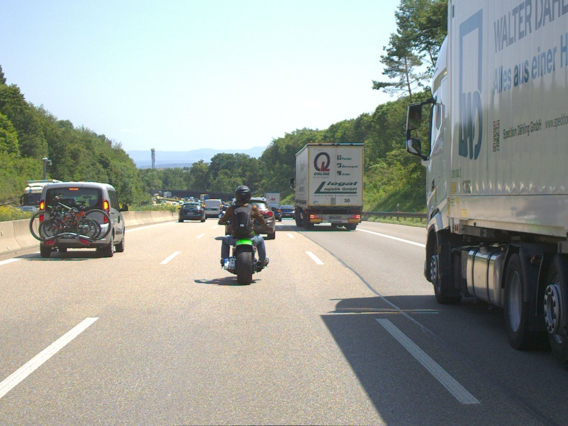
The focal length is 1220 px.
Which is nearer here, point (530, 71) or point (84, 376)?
point (84, 376)

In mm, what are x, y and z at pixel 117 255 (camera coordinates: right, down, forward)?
(-3960, 1009, 28862)

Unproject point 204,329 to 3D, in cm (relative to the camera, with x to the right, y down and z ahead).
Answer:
(-89, 129, 1359)

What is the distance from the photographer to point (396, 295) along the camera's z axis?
726 inches

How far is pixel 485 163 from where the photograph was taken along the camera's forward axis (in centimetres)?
1374

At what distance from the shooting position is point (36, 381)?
9815mm

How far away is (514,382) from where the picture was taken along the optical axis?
10020 mm

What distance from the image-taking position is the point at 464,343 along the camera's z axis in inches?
495

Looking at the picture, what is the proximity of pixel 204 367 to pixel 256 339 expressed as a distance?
2025 millimetres

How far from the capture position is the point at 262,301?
17.3 meters

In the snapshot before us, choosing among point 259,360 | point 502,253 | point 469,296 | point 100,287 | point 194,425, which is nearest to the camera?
point 194,425

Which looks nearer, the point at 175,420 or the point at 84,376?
the point at 175,420

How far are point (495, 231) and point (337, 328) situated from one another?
81.8 inches

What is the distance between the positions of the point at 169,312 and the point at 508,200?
16.6 feet

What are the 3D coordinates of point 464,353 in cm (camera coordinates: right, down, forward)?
(172, 133, 1163)

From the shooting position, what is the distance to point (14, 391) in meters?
9.28

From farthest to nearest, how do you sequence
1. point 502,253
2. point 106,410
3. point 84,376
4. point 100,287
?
point 100,287, point 502,253, point 84,376, point 106,410

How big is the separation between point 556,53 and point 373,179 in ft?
145

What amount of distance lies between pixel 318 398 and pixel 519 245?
5.60m

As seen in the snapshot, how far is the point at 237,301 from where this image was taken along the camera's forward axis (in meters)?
17.3

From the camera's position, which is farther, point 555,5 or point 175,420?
point 555,5

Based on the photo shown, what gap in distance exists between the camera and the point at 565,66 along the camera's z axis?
10.2m

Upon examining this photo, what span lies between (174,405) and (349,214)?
46116 millimetres
